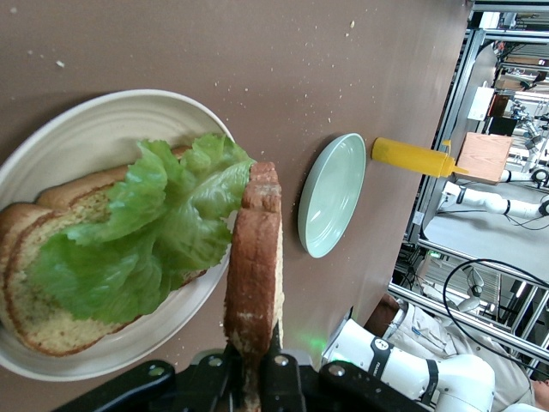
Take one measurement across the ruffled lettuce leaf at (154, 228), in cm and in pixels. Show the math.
Real span ≈ 15.9 cm
Opposite edges: (73, 314), (235, 143)
Apparent span = √((235 − 73)² + (314 − 143)²) = 236 px
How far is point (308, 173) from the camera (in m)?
0.46
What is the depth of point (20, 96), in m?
0.17
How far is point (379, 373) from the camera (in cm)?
87.5
